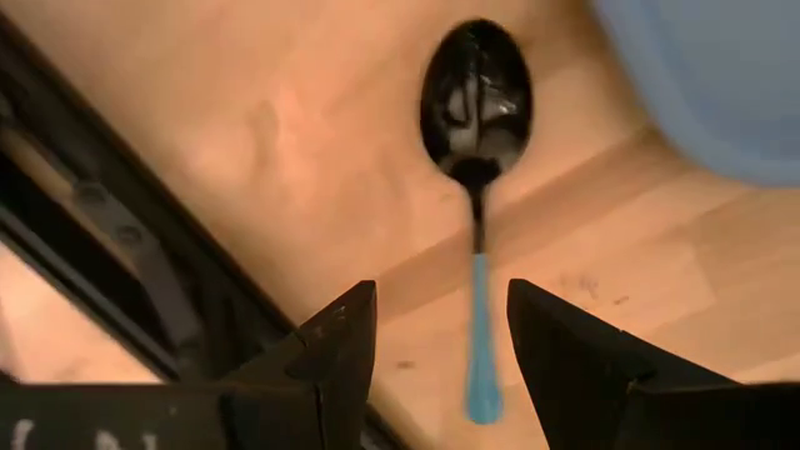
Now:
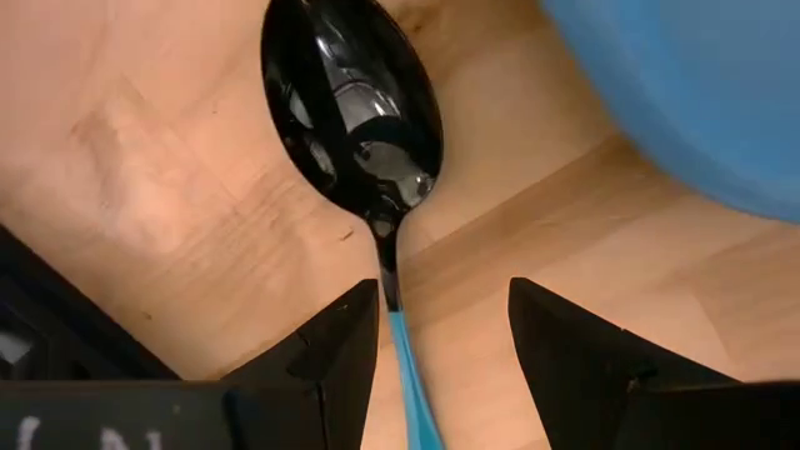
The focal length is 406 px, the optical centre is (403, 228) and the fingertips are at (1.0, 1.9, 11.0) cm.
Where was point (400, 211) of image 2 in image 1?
[493, 177]
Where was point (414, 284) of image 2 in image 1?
[492, 234]
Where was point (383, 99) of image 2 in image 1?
[508, 103]
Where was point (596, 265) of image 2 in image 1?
[623, 221]
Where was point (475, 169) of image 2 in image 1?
[546, 148]
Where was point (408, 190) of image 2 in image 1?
[505, 164]
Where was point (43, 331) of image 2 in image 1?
[199, 272]
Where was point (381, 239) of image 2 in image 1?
[476, 197]
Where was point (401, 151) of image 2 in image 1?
[511, 137]
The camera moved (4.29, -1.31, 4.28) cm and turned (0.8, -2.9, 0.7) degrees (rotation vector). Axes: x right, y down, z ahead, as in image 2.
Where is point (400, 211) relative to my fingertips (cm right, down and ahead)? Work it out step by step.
In image 1: (493, 177)
Lens distortion: small
Without the rotation = (493, 177) rotated by (-0.8, 2.9, -0.7) degrees = (514, 181)
Disparity in x = 514 − 400 = 114 px
Pixels from centre = 514 − 403 = 111 px
Depth = (focal length × move right − pixels from centre × move ahead) / disparity = (406 × 4.29 − 111 × 4.28) / 114 = (1741.74 − 475.08) / 114 = 1266.66 / 114 = 11.1 cm
Right of the camera = (x − centre x) × depth / focal length = (400 − 403) × 11.1 / 406 = -0.1 cm
Down from the camera = (y − centre y) × depth / focal length = (211 − 228) × 11.1 / 406 = -0.5 cm
Offset = (right, down, depth) − fingertips = (-0.1, -0.5, 11.1) − (1.0, 1.9, 11.0) = (-1.1, -2.4, 0.1) cm
Between the fingers? no
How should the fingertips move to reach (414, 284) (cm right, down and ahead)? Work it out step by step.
In image 1: (492, 234)
Lens distortion: small
Without the rotation = (492, 234) rotated by (-0.8, 2.9, -0.7) degrees = (514, 239)
Disparity in x = 514 − 414 = 100 px
Pixels from centre = 514 − 403 = 111 px
Depth = (focal length × move right − pixels from centre × move ahead) / disparity = (406 × 4.29 − 111 × 4.28) / 100 = (1741.74 − 475.08) / 100 = 1266.66 / 100 = 12.7 cm
Right of the camera = (x − centre x) × depth / focal length = (414 − 403) × 12.7 / 406 = 0.3 cm
Down from the camera = (y − centre y) × depth / focal length = (284 − 228) × 12.7 / 406 = 1.8 cm
Offset = (right, down, depth) − fingertips = (0.3, 1.8, 12.7) − (1.0, 1.9, 11.0) = (-0.7, -0.1, 1.7) cm
Between the fingers? no
